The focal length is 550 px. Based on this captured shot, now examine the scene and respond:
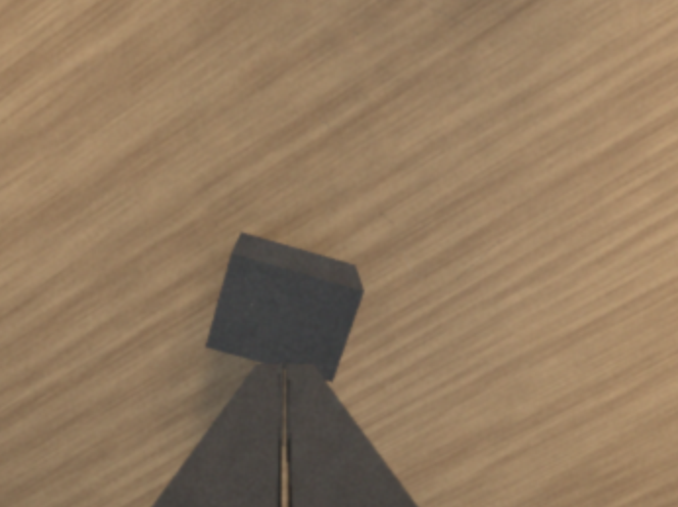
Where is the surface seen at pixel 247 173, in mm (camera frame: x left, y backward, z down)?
(31, -184, -27)

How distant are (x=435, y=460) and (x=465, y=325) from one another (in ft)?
0.188

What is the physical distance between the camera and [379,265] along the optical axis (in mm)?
196

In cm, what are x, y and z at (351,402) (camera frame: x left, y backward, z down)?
(-0.4, -21.0, 5.7)

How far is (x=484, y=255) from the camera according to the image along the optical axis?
0.650 feet

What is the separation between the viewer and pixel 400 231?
194 mm

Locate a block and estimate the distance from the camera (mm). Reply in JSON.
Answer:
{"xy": [285, 306], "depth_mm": 168}

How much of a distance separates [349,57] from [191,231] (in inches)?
3.13

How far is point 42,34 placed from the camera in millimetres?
168

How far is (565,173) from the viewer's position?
7.57 inches

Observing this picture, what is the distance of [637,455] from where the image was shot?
0.735ft

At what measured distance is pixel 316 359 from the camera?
17.3cm

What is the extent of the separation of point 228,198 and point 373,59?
6.6cm

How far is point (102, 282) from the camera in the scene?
0.191 metres
